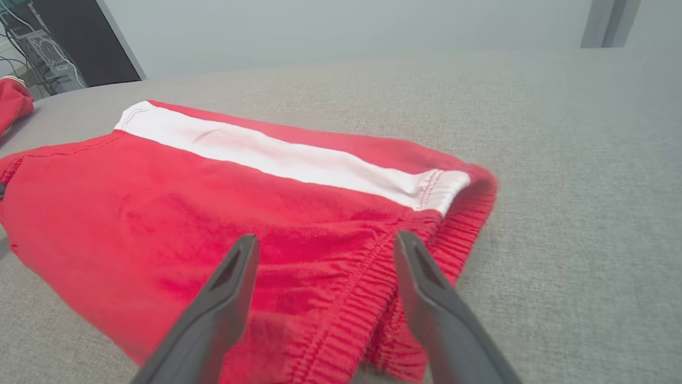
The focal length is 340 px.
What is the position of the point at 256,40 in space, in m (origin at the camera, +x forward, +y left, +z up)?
(0.673, 0.173, 0.311)

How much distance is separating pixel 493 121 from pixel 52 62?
132.3 centimetres

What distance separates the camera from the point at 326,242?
154 millimetres

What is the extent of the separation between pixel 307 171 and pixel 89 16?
1258 millimetres

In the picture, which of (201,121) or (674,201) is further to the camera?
(201,121)

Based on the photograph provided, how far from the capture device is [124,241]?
0.182 m

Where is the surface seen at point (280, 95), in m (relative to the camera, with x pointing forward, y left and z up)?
(0.326, 0.060, 0.094)

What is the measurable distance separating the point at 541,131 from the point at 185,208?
227mm

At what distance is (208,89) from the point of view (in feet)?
1.218

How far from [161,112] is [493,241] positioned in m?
0.267

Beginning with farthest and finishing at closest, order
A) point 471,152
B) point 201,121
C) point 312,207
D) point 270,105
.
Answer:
1. point 270,105
2. point 201,121
3. point 471,152
4. point 312,207

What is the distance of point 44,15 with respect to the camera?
0.896m

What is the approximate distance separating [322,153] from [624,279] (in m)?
0.154

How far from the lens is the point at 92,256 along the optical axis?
7.05 inches

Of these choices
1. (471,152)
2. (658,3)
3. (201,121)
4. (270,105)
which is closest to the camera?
(471,152)

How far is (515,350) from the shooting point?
0.431 ft

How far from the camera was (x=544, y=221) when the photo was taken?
6.71 inches

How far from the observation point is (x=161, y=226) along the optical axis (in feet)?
0.604

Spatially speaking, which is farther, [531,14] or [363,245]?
[531,14]

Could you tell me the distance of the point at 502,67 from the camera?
306mm

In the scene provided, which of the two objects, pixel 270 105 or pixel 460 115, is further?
pixel 270 105

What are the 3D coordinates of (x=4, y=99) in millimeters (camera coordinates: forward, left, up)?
(392, 432, 118)
